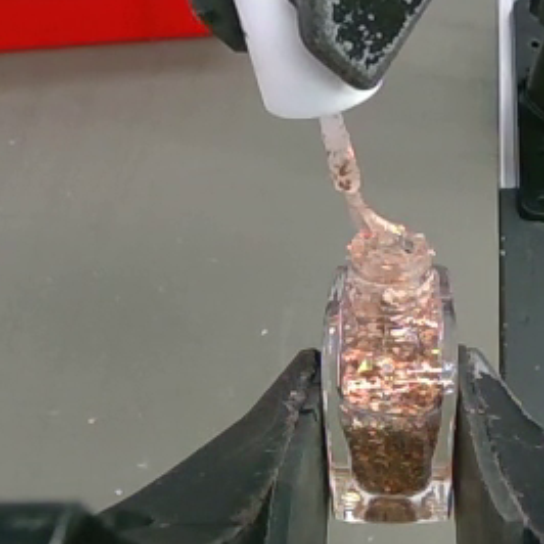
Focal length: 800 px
Q1. Can u tell how long the bottle seen at (387, 338) is
No need to be exact.
A1. Approximately 2 inches.

Q2. Let me know whether the bottle seen at (387, 338) exceeds 0.3 inches in width. Yes or no?
A2. Yes.

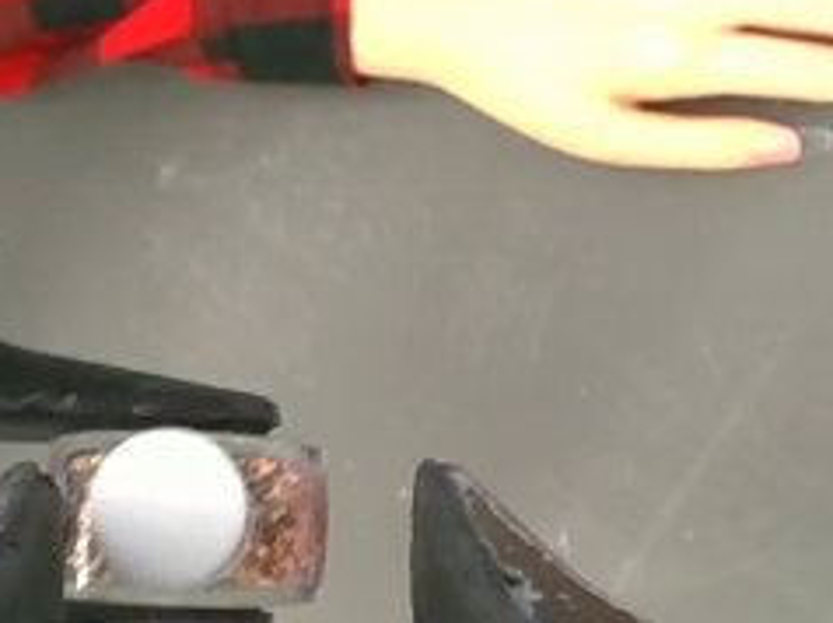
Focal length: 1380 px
Q3. Let me know whether the white cap seen at (169, 498) exceeds 1.2 inches in width. Yes or no?
A3. No.

